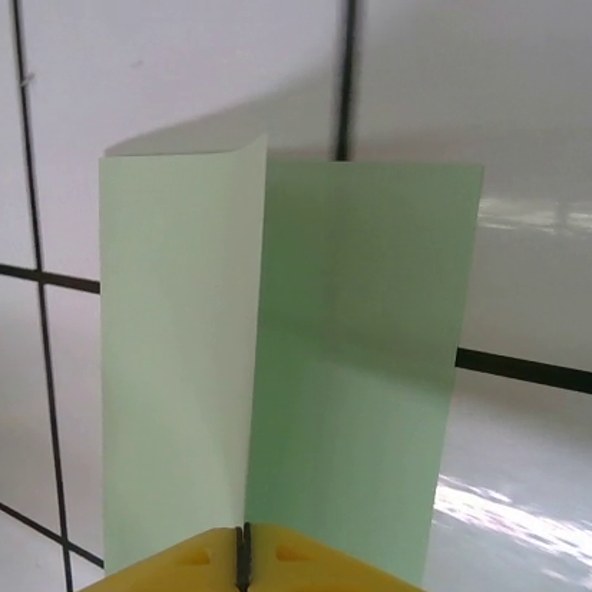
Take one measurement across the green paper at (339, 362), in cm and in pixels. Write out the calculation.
Real span ≈ 4.4 cm
Opposite edges: (257, 353), (451, 375)
Span in the image = √((451 − 257)² + (375 − 353)²) = 195 px
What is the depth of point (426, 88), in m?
0.101
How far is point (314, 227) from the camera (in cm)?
12.0
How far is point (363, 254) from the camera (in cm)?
11.6
